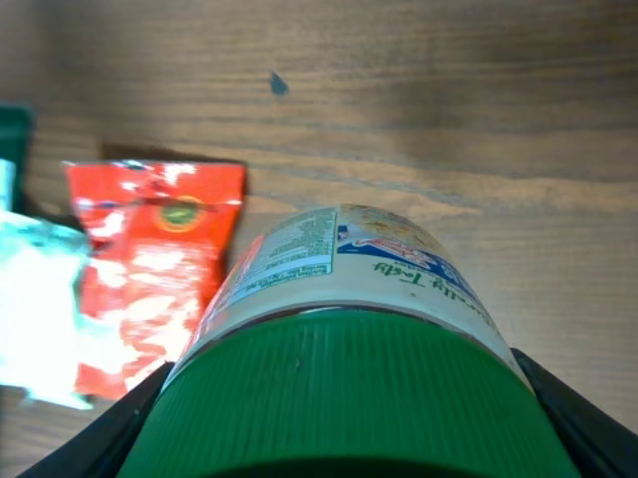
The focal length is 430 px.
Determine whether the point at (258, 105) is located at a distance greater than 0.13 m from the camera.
Yep.

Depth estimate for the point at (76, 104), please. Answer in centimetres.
31.2 cm, roughly.

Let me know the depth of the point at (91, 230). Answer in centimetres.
Close to 28.4 cm.

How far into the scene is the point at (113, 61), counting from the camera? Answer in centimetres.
Around 30.4 cm.

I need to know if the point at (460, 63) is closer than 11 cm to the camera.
Nope.

